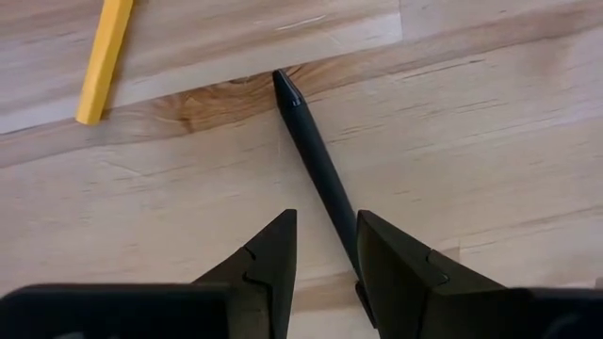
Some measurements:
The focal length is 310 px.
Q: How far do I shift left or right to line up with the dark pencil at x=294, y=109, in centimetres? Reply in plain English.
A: The off-center distance of the dark pencil at x=294, y=109 from the gripper centerline is 1.3 cm to the left.
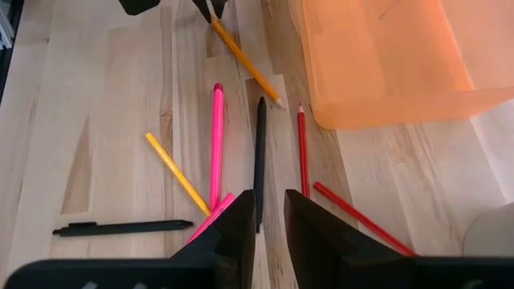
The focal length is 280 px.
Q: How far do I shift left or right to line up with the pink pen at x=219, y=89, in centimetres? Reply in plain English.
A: The off-center distance of the pink pen at x=219, y=89 from the gripper centerline is 4.1 cm to the left.
